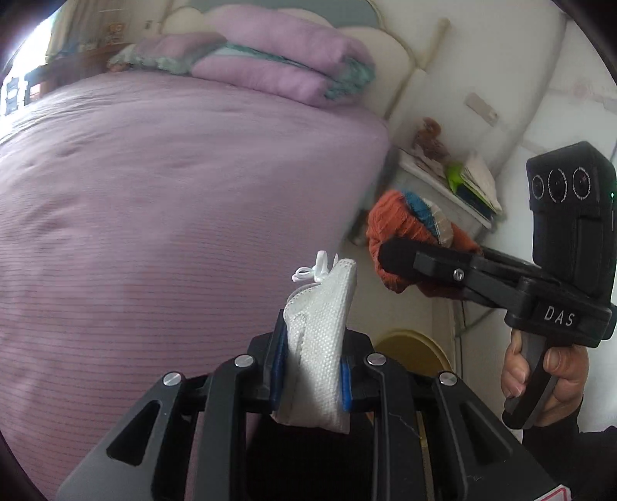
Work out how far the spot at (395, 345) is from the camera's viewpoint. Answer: 21.0 inches.
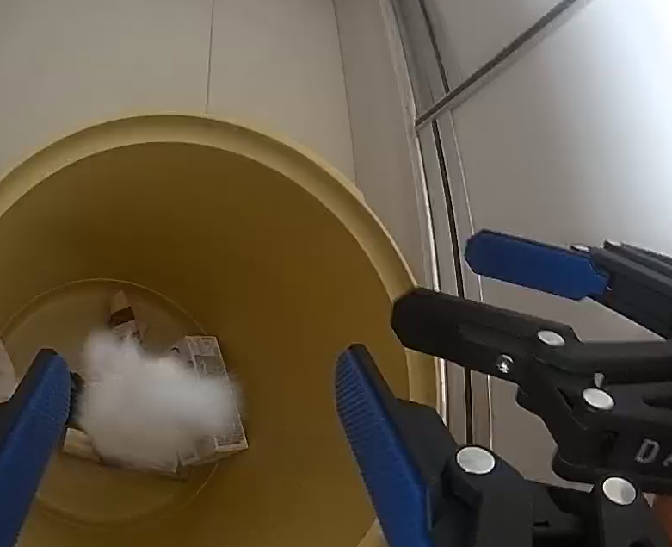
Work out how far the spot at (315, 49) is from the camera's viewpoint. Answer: 30.1 inches.
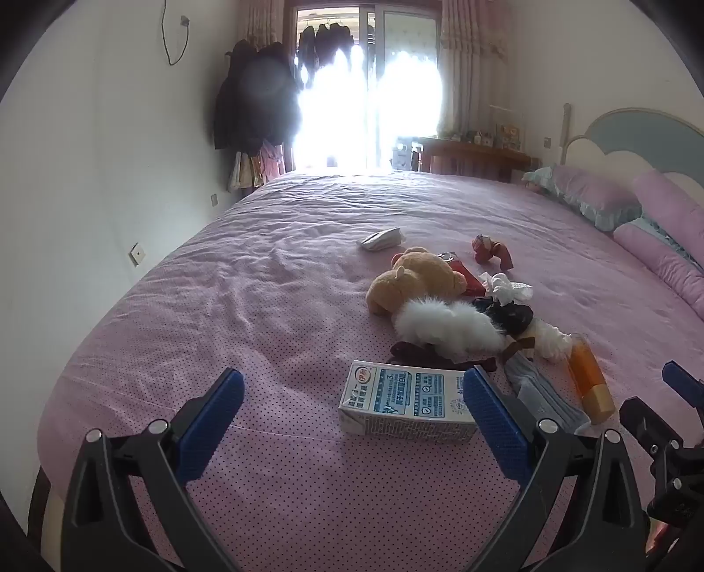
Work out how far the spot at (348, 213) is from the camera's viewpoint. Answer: 26.6 inches.
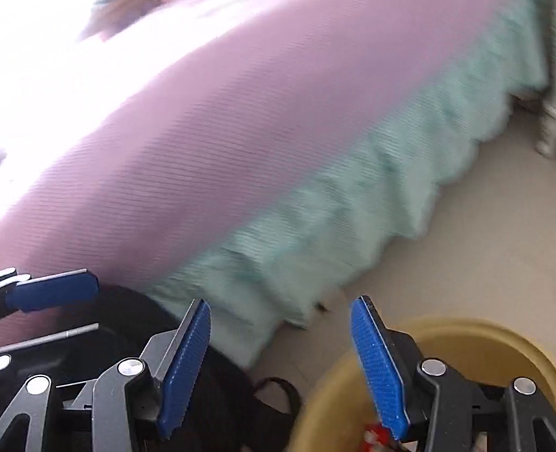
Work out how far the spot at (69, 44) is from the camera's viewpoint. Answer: 64.1 inches.
